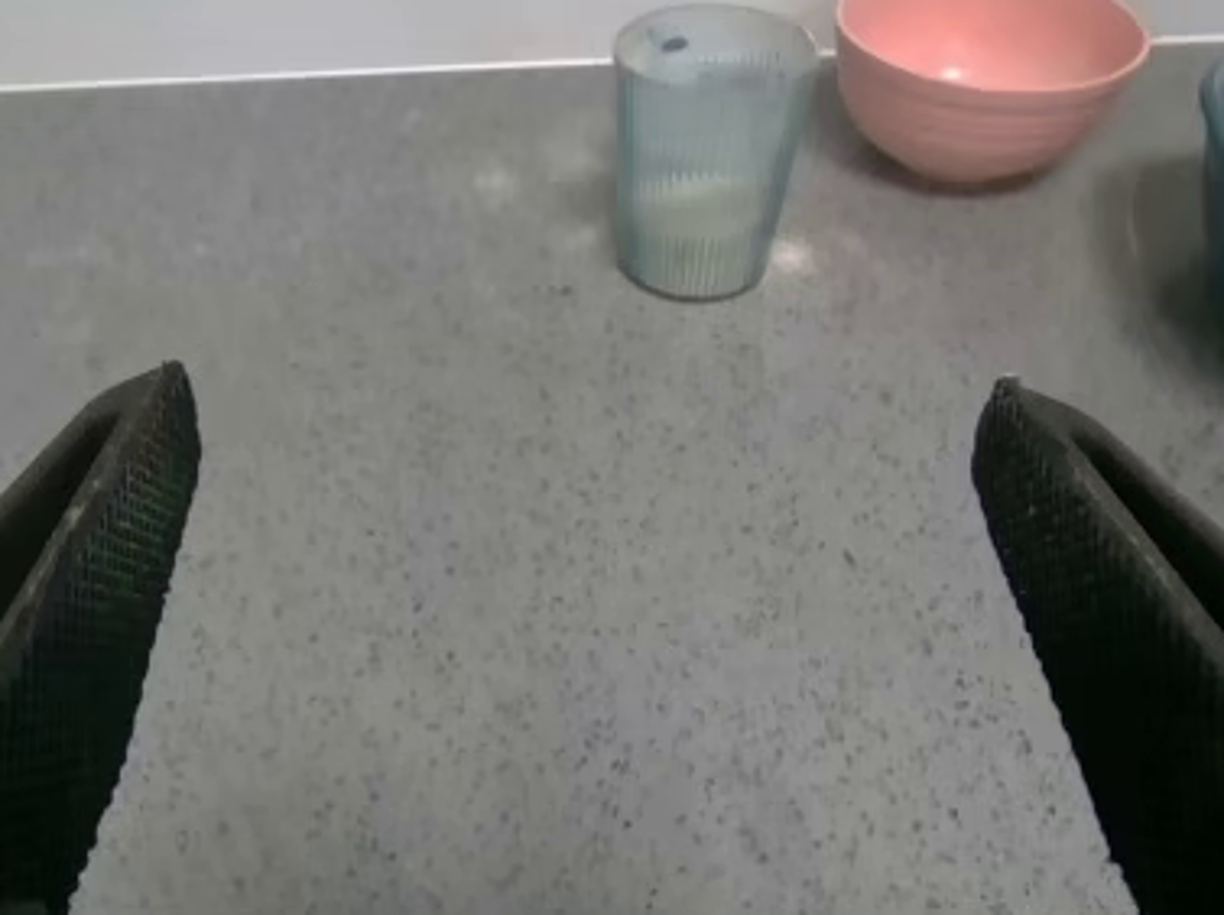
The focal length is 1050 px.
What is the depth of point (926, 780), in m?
0.318
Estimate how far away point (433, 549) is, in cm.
39.0
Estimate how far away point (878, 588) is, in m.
0.369
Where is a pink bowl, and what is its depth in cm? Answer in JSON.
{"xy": [991, 53], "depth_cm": 56.6}
